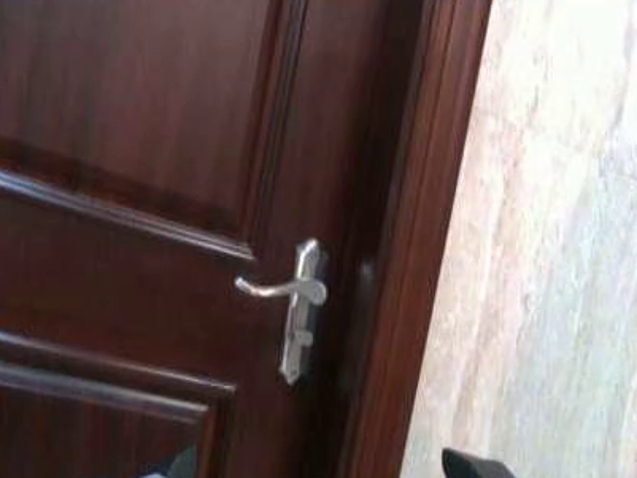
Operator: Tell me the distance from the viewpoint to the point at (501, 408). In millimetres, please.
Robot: About 686 millimetres.
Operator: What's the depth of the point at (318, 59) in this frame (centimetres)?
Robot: Roughly 69 centimetres from the viewpoint.
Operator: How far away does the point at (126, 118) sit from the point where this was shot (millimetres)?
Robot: I'd estimate 620 millimetres.
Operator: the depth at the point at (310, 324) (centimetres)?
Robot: 68 centimetres from the camera.
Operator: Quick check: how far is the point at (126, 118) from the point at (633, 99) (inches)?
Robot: Best guess: 26 inches.
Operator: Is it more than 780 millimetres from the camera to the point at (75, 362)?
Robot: no
